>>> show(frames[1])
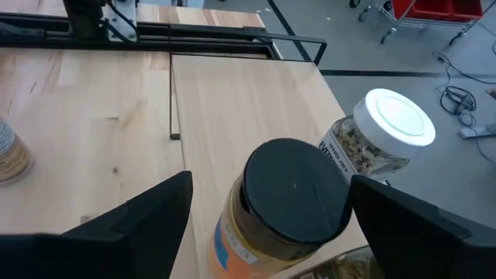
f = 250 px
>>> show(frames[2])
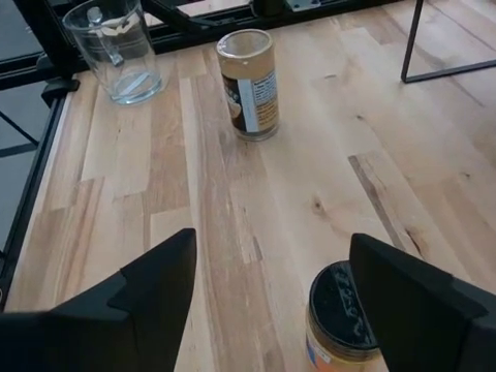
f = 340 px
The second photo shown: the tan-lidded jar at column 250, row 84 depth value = 34.5 cm.
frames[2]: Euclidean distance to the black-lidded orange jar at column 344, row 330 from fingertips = 7.7 cm.
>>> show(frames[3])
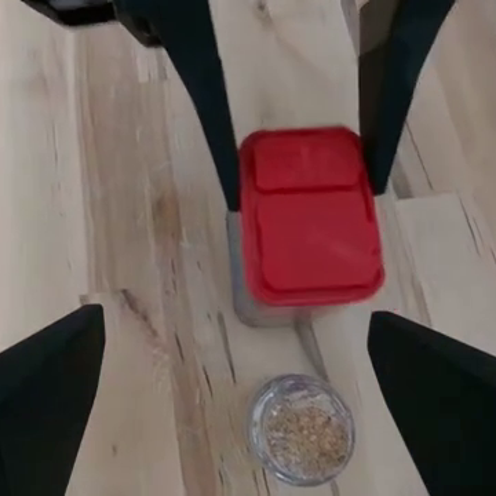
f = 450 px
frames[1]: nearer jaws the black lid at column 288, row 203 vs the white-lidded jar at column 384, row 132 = The black lid.
